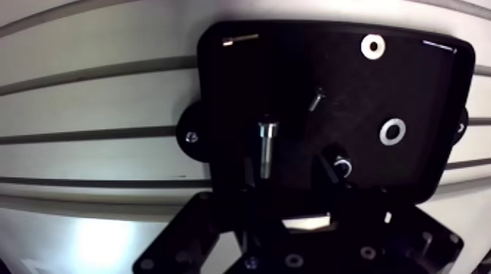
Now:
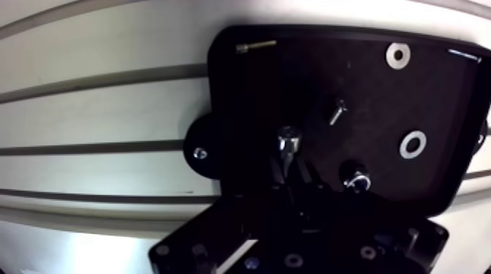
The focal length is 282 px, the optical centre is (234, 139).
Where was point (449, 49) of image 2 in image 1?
[423, 41]
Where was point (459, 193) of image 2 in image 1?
[445, 182]
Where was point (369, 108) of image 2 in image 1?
[347, 96]
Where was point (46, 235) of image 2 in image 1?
[47, 221]
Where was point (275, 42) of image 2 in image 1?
[258, 35]
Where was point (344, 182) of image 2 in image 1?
[327, 165]
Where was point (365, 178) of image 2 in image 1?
[346, 162]
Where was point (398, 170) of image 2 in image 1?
[379, 156]
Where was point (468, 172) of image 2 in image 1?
[451, 160]
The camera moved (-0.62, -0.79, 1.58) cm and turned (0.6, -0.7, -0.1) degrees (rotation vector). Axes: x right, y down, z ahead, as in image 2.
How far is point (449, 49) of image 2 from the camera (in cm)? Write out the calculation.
In image 1: (423, 41)
Lens distortion: too large to triangulate
Depth by eye ≈ 13.5 cm
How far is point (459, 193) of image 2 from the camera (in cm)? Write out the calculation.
In image 1: (445, 182)
Lens distortion: too large to triangulate
Depth by eye ≈ 21.2 cm
